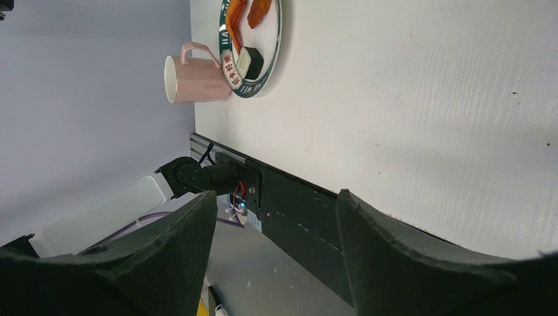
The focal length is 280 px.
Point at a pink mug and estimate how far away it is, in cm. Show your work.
Position in the image: (196, 83)
Opposite edges: (164, 75), (221, 69)
Size in the image = √((221 − 164)² + (75 − 69)²) = 57 px
Real size ≈ 10.5 cm
Distance from the camera = focal length × real size ÷ size in the image = 280 × 10.5 ÷ 57 = 51.6 cm
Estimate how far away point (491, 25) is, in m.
0.20
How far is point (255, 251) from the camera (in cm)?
56.0
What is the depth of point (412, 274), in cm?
6.6
